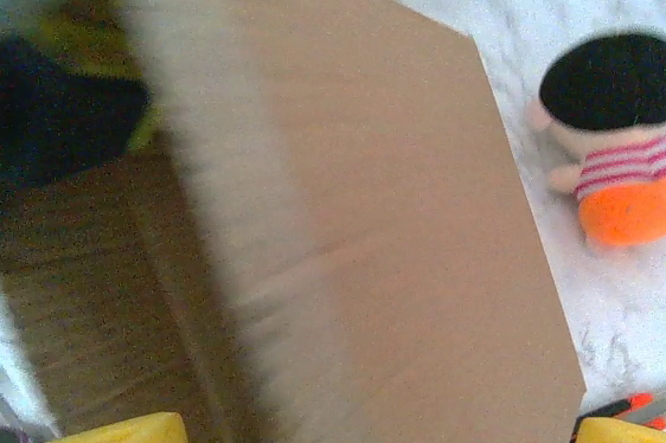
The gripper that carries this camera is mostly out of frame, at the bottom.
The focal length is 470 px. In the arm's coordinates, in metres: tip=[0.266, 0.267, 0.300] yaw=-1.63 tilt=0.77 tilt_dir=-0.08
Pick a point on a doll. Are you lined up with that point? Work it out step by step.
Doll: at (607, 102)
Going straight down, the gripper lands at: (373, 430)
Offset right in the image ≈ 0.178 m
Offset up in the image ≈ 0.240 m
Image right, in the arm's axes = (cos(yaw), sin(yaw)) = (cos(-1.63), sin(-1.63)) = (-0.059, -0.998)
Image up, in the arm's axes = (-sin(yaw), cos(yaw)) = (0.998, -0.059)
Move = offset right × image right + offset up × image up = 0.178 × (-0.059, -0.998) + 0.240 × (0.998, -0.059) = (0.229, -0.192) m
New position = tip + move = (0.266, 0.267) + (0.229, -0.192) = (0.495, 0.075) m
Length of the move = √(0.229² + (-0.192)²) = 0.299 m
Lined up (within 0.02 m)? 0.299 ≥ 0.02, so no
